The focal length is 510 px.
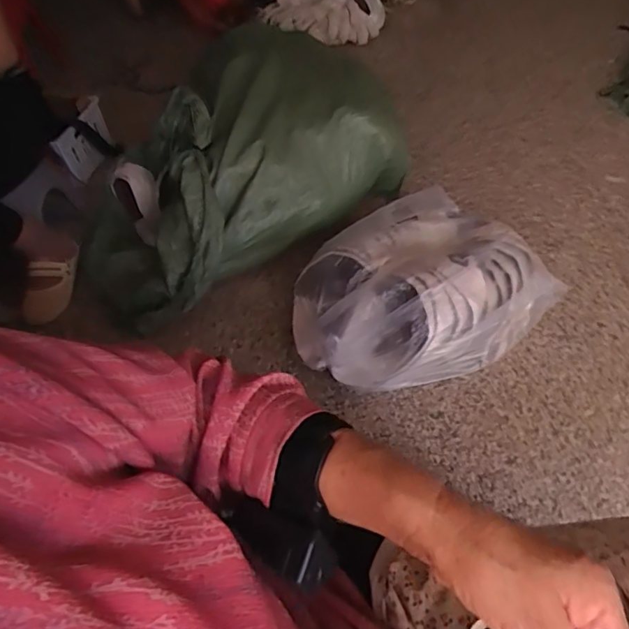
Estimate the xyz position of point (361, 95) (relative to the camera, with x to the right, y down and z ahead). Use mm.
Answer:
(95, -438, 1013)

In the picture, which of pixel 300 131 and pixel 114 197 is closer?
pixel 300 131

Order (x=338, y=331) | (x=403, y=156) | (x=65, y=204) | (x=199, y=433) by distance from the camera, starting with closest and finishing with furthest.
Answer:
(x=199, y=433) → (x=338, y=331) → (x=403, y=156) → (x=65, y=204)

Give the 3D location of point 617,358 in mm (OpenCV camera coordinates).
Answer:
(562, 81, 937)

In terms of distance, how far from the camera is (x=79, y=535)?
9.30 inches

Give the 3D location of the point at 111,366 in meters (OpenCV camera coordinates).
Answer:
(-0.120, 0.030, 0.304)

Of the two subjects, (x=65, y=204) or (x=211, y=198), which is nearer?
(x=211, y=198)

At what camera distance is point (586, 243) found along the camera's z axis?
111.5 cm

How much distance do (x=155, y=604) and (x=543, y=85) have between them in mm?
1611

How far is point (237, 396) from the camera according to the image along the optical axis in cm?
33.7

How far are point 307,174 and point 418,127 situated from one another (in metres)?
0.521

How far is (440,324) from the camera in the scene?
826 mm

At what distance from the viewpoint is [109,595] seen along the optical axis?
0.220 meters

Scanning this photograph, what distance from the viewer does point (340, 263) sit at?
36.14 inches

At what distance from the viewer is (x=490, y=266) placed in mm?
881

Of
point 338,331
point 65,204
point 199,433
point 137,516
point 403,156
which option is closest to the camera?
point 137,516

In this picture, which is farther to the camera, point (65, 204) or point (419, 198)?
point (65, 204)

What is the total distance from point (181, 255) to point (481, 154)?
2.630 feet

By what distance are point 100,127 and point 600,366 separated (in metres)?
1.322

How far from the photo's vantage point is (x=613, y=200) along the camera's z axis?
1.182 m

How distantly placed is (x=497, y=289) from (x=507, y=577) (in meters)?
0.690

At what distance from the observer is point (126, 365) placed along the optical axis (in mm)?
313

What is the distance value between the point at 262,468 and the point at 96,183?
3.830 ft
